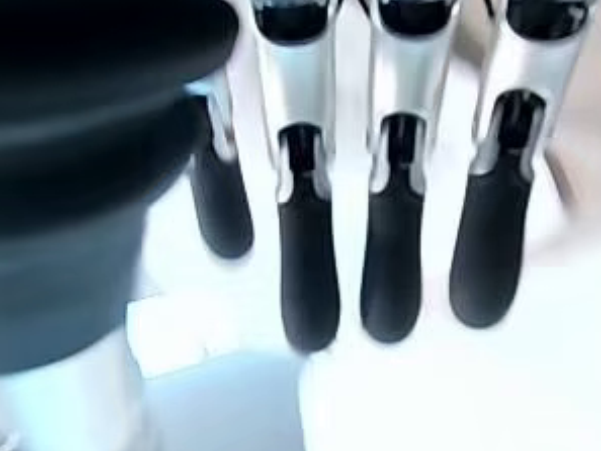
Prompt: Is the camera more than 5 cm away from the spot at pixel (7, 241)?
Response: yes

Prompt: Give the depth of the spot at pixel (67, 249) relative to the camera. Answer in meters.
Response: ~0.127 m

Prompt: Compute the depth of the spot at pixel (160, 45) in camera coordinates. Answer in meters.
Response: ~0.076 m

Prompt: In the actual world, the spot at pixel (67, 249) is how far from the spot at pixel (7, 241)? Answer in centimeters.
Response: ~1.4 cm

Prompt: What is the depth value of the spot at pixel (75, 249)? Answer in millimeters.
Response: ~129 mm

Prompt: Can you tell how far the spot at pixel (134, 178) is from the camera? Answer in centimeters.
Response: ~11.9 cm

